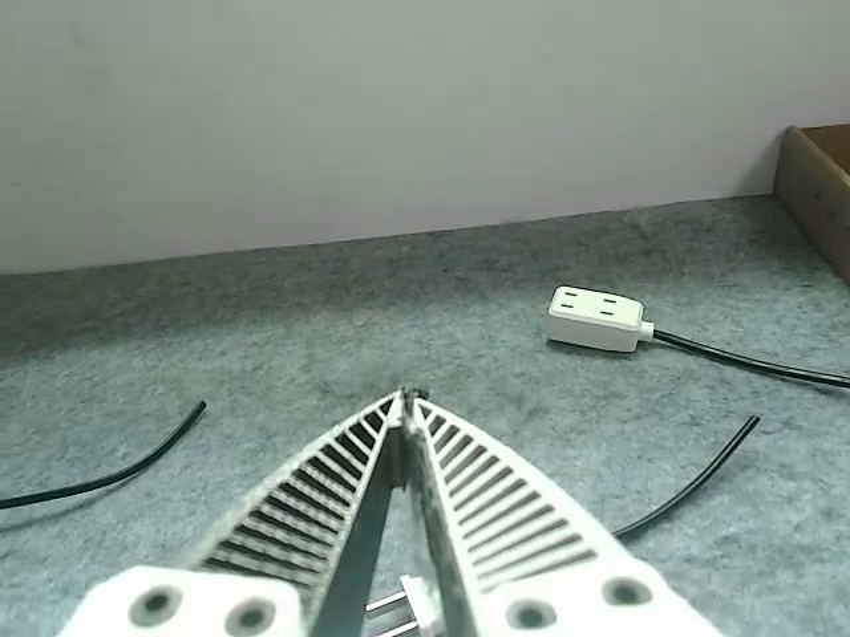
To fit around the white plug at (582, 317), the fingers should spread 32 mm.
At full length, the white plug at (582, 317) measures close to 57 mm.
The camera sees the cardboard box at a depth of 385 mm.
